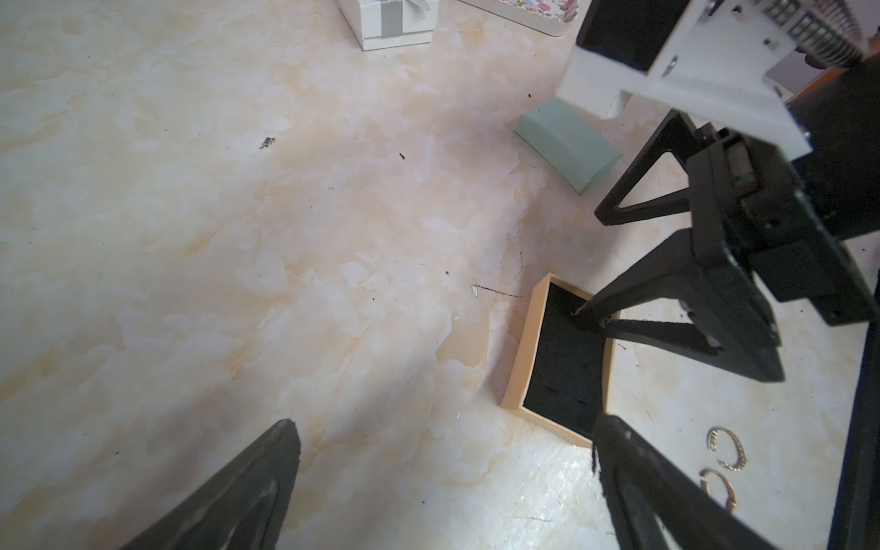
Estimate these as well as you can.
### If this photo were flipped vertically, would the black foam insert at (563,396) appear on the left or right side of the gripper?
right

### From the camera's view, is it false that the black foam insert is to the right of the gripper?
no

